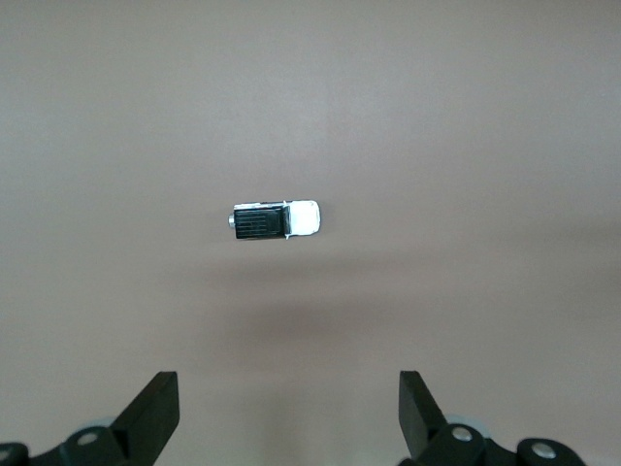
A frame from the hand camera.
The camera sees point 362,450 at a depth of 65.2 cm.
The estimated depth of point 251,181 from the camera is 57.2 cm.
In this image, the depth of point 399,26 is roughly 53.6 cm.
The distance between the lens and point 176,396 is 15.9 cm.
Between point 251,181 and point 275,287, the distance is 17.2 cm.
